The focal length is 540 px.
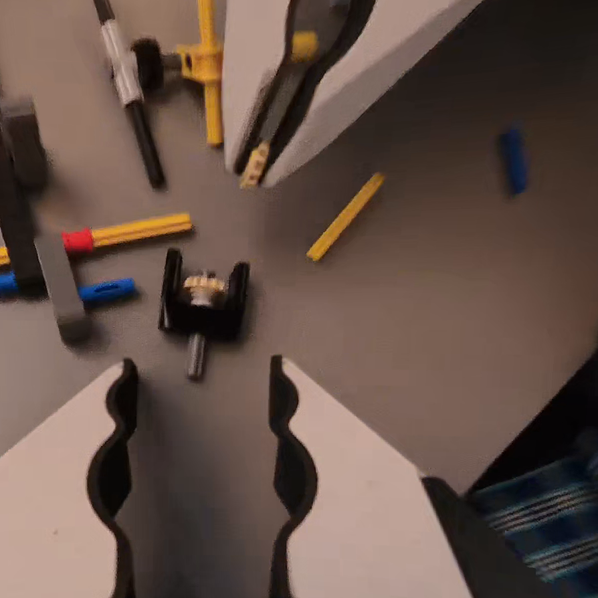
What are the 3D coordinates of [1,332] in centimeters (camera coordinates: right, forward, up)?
(-8.5, 14.2, -0.9)

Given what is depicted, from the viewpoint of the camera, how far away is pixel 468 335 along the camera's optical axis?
0.194m

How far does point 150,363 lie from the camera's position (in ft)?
0.504

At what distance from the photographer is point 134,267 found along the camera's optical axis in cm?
16.3

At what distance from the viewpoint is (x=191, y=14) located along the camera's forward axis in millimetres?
204

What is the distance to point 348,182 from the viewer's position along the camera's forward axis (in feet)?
0.657

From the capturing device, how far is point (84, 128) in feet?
0.573

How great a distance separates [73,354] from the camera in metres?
0.147

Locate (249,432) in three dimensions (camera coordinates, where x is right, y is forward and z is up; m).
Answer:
(-0.015, 0.156, -0.040)

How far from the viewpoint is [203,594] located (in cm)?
13.3

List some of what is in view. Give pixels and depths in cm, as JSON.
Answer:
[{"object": "bracket", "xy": [205, 300], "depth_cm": 15.7}, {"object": "blue pin", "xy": [512, 160], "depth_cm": 22.2}, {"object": "yellow axle", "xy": [344, 217], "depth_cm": 19.0}, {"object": "red bush", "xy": [79, 243], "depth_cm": 15.3}]
